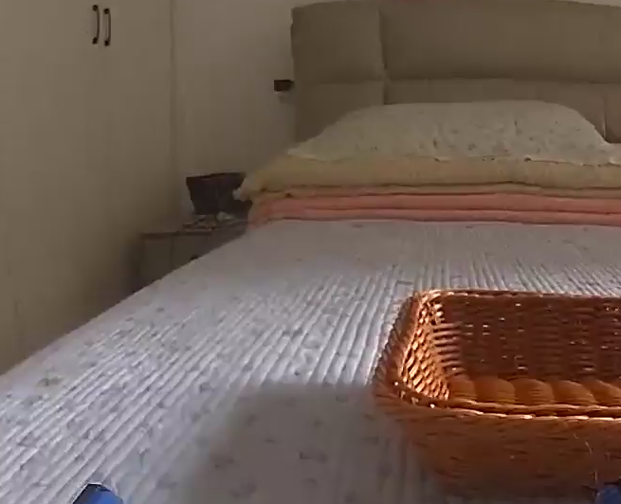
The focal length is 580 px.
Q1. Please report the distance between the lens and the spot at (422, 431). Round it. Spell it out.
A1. Twenty-four centimetres

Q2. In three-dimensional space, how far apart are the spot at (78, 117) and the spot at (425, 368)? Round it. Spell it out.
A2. One hundred fifty-two centimetres

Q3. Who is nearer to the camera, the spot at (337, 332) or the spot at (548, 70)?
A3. The spot at (337, 332)

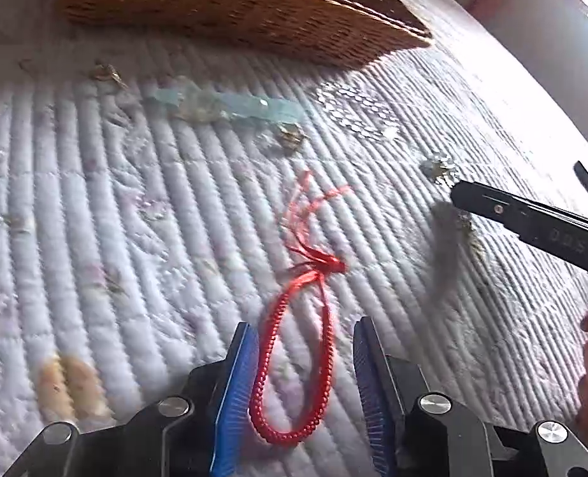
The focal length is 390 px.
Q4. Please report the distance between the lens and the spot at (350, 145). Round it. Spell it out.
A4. Twenty-three centimetres

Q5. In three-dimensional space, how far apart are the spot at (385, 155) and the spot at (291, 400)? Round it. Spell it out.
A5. Seventeen centimetres

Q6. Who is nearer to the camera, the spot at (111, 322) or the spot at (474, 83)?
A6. The spot at (111, 322)

